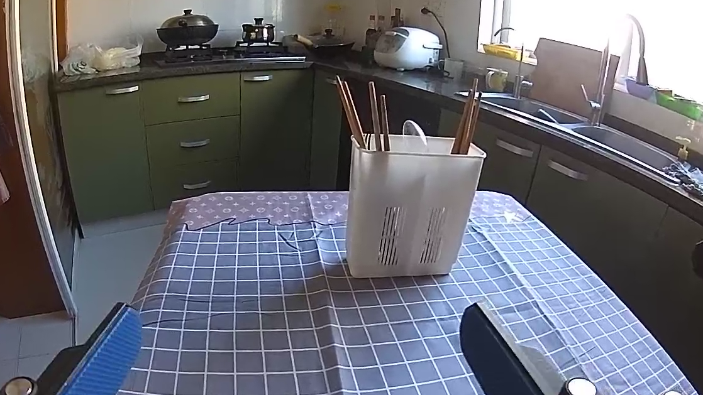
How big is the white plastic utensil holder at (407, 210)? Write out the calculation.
True span ≈ 16.5 cm
Opposite edges: (410, 275), (419, 137)
Apparent span = √((419 - 410)² + (275 - 137)²) = 138 px
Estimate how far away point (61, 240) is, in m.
1.327
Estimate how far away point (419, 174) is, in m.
0.386
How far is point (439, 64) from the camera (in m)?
1.776
